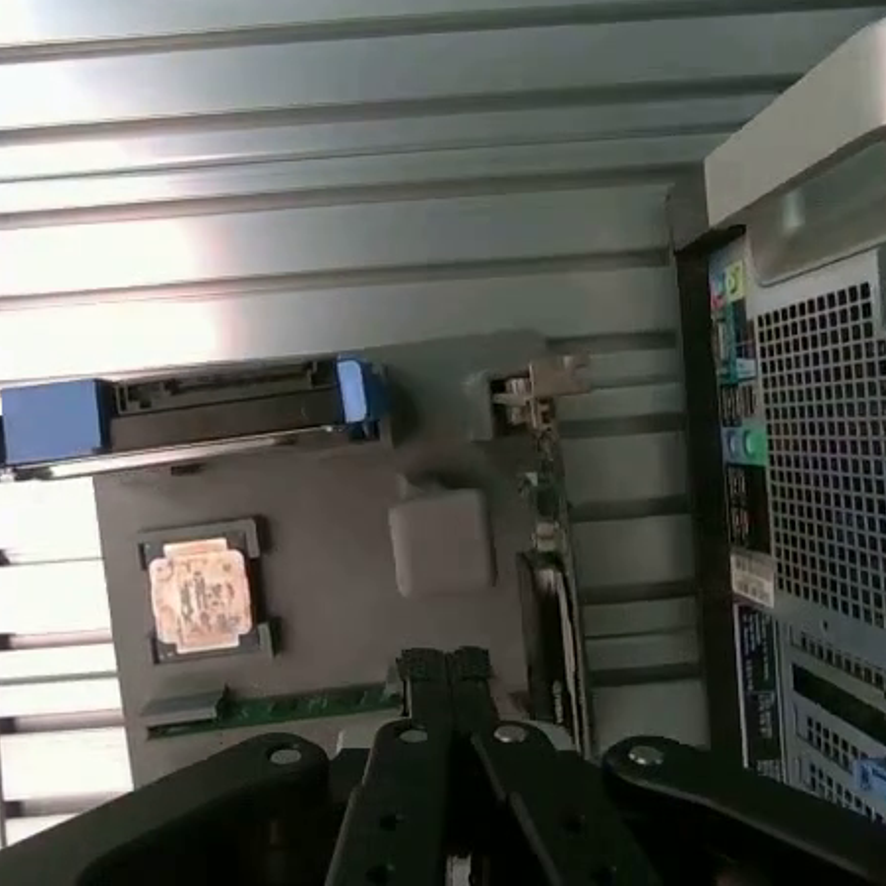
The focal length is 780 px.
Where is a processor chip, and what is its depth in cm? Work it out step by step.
Position in the image: (201, 589)
Endpoints: (193, 542), (208, 651)
Apparent size = sqrt((208 - 193)^2 + (651 - 542)^2) = 110 px
True size ≈ 4.9 cm
Depth = focal length * true size / apparent size = 780 * 4.9 / 110 = 34.7 cm
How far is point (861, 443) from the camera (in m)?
0.249
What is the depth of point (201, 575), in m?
0.345
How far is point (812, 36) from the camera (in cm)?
36.4
